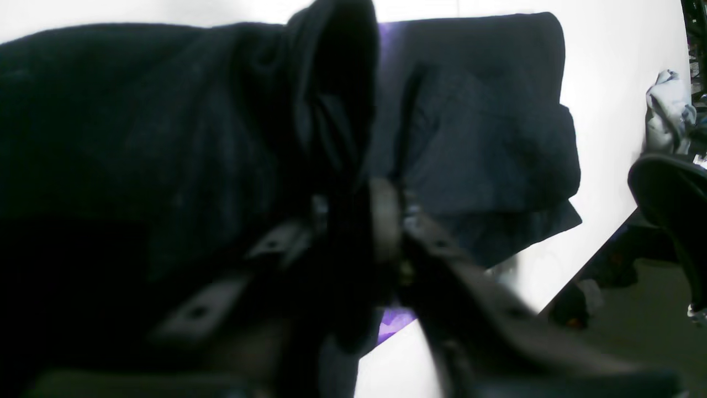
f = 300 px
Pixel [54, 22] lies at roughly 0.09 m from the camera.
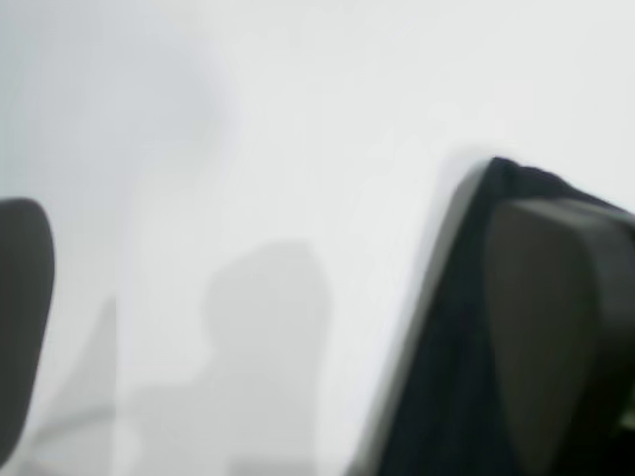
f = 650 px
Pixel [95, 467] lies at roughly 0.17 m from the camera.
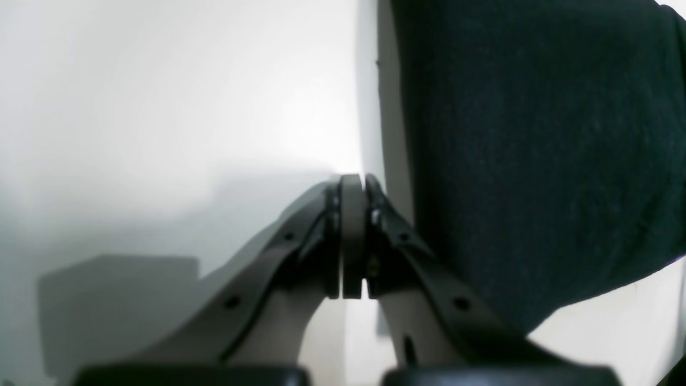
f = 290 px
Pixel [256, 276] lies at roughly 0.07 m from the camera.
